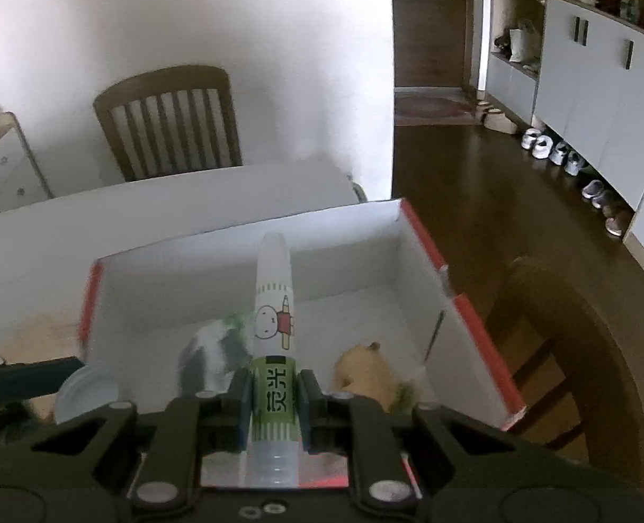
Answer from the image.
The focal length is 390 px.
Operator: How far is the chair located at <170, 121> away from the green-and-white tube located at <274, 343>? In centimetres, please.
Robot: 117
Operator: In the actual world, the spot at pixel <396, 132> is how far from the spot at pixel <482, 329>? In centimetres, please.
Robot: 219
Operator: Need the closer of the green-and-white tube located at <274, 343> and the chair located at <170, 121> to the camera.
Robot: green-and-white tube
Operator: Is the spot at pixel <396, 132> nearer the camera than the spot at pixel <155, 173> is? Yes or no?
Robot: No.
Operator: Please report the distance between the lens and the spot at pixel <563, 52>. In centimetres, please.
Robot: 159
Operator: Which has the larger depth value, the spot at pixel <482, 329> or the spot at pixel <302, 139>?
Robot: spot at pixel <302, 139>
Operator: Does the spot at pixel <610, 318> lie farther from the camera than the spot at pixel <401, 41>? Yes or no?
Robot: No.
Operator: How long would a straight line from the spot at pixel <155, 173> to the spot at pixel <610, 318> be? In centimetres, please.
Robot: 174
